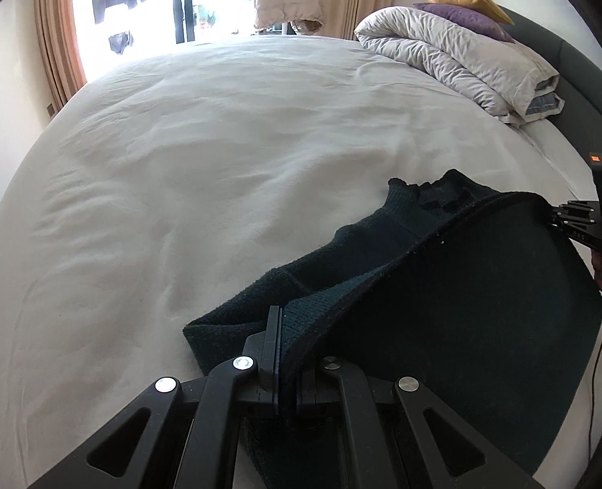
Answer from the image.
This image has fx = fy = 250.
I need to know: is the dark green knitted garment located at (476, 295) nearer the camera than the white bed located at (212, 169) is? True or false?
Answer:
True
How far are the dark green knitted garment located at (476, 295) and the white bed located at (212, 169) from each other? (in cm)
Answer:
27.3 centimeters
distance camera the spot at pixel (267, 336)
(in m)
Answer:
0.090 meters
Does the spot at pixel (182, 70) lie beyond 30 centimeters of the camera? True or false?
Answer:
True
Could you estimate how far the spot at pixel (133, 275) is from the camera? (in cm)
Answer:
15.8 centimeters
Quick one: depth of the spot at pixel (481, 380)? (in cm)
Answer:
12.5 centimeters
